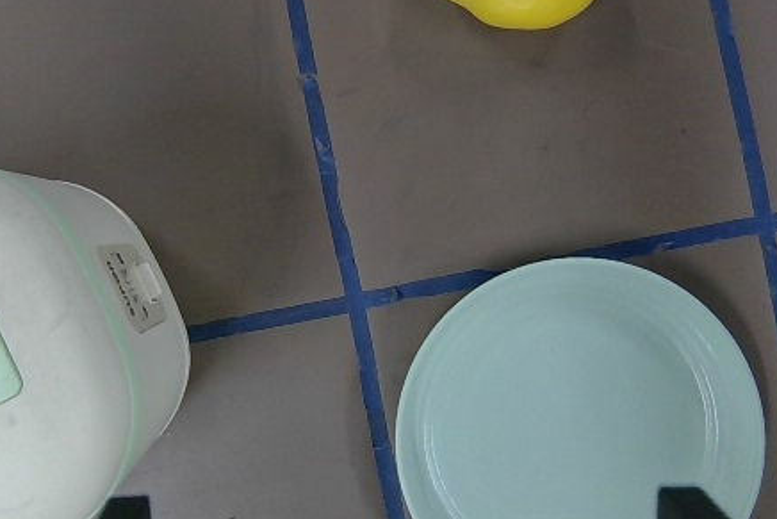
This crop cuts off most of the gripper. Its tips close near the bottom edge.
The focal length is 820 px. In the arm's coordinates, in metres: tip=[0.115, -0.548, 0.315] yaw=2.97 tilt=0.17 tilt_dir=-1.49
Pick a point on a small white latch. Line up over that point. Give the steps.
Small white latch: pixel (130, 284)
Where the gripper would land: (384, 346)
Gap right in the picture ≈ -0.118 m
Gap up in the picture ≈ 0.041 m
Picture right, in the arm's axes = (cos(yaw), sin(yaw)) = (cos(2.97), sin(2.97)) = (-0.985, 0.171)
Picture up, in the arm's axes = (-sin(yaw), cos(yaw)) = (-0.171, -0.985)
Move = gap right * picture right + gap up * picture up = -0.118 * (-0.985, 0.171) + 0.041 * (-0.171, -0.985) = (0.109, -0.061) m
New position = tip + move = (0.115, -0.548) + (0.109, -0.061) = (0.224, -0.609) m
Distance to move = sqrt(0.109^2 + (-0.061)^2) = 0.125 m
Lined up to begin with (within 0.02 m)? 0.125 >= 0.02, so no
